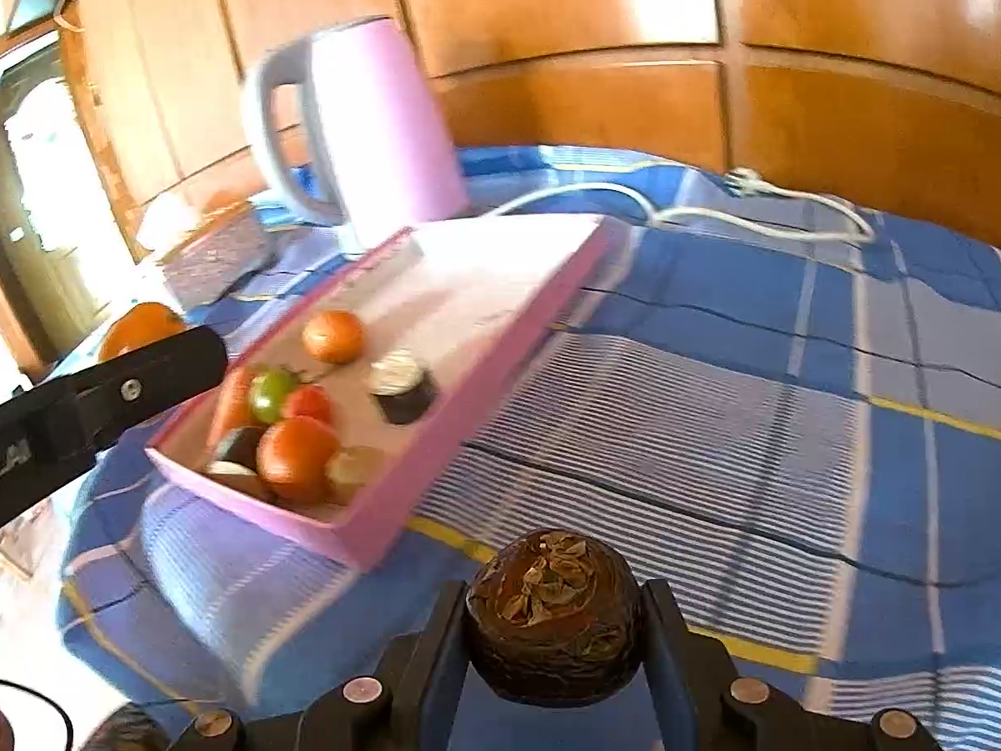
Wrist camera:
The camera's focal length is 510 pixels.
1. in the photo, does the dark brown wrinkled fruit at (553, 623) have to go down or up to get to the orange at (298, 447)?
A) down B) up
B
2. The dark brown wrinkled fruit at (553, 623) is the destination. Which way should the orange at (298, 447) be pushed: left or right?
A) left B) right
B
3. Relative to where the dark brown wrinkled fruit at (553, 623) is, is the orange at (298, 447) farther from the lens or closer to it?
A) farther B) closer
A
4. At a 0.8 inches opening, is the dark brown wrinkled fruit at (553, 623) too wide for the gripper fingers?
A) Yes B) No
A
